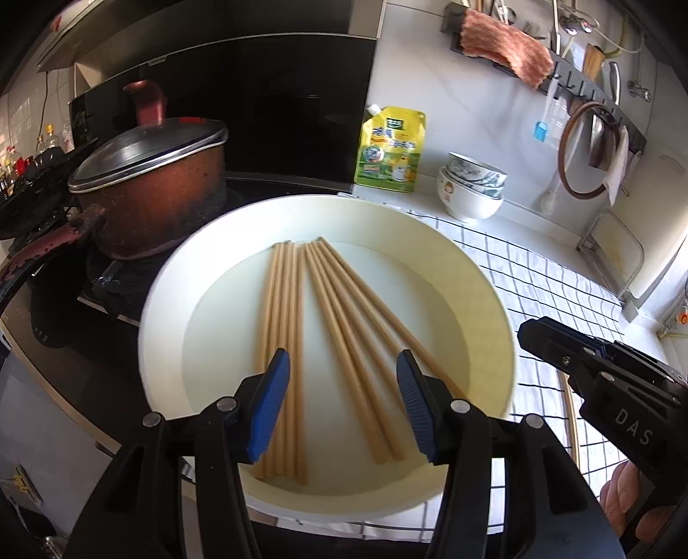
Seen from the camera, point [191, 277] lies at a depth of 20.8 centimeters.
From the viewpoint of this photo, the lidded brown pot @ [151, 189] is 16.6 centimeters away.
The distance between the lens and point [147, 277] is 20.5 centimeters.
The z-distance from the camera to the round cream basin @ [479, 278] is 22.5 centimeters.
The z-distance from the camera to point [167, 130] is 18.2 centimeters.
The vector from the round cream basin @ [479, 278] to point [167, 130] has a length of 33.9 centimeters.
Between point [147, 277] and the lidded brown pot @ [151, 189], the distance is 8.7 centimeters.
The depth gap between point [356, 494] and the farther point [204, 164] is 6.5 centimeters.
